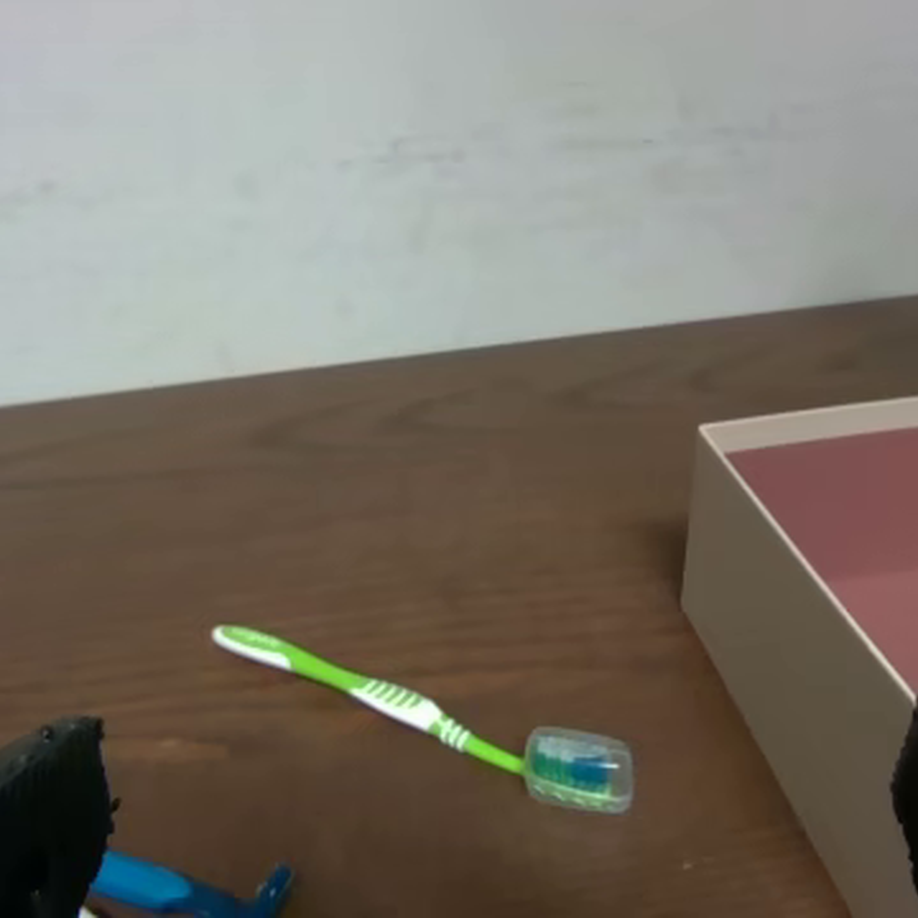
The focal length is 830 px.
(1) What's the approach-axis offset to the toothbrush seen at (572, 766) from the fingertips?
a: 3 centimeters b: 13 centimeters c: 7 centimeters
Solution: b
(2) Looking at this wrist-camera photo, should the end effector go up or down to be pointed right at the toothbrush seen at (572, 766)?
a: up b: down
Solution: b
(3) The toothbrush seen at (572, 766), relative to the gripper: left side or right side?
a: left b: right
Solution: b
